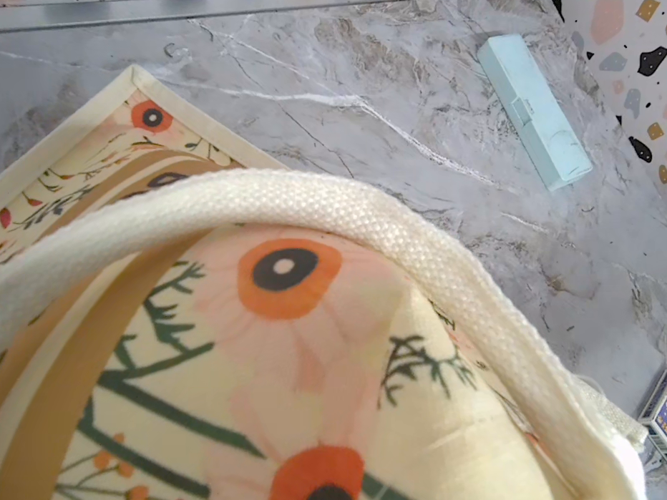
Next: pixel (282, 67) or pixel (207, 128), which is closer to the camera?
pixel (207, 128)
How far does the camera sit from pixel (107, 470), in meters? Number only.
0.123
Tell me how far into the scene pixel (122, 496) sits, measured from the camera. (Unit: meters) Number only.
0.120
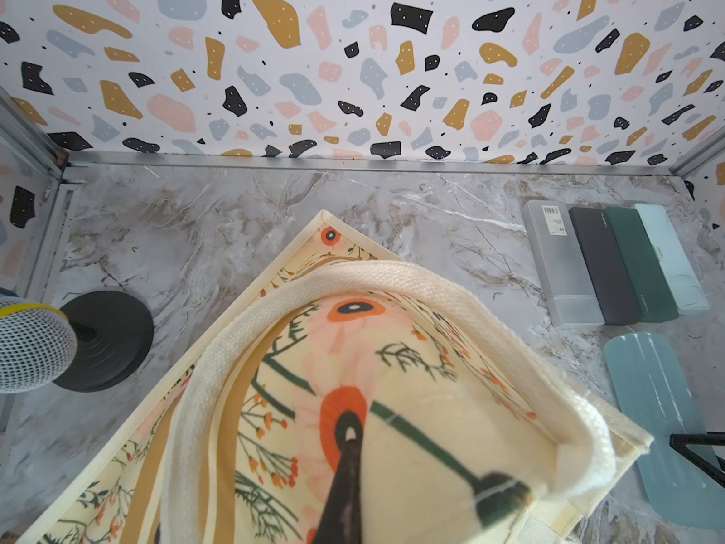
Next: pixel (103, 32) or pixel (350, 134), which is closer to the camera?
pixel (103, 32)
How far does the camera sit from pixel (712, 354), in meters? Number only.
0.486
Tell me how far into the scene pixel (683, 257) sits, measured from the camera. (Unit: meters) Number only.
0.531
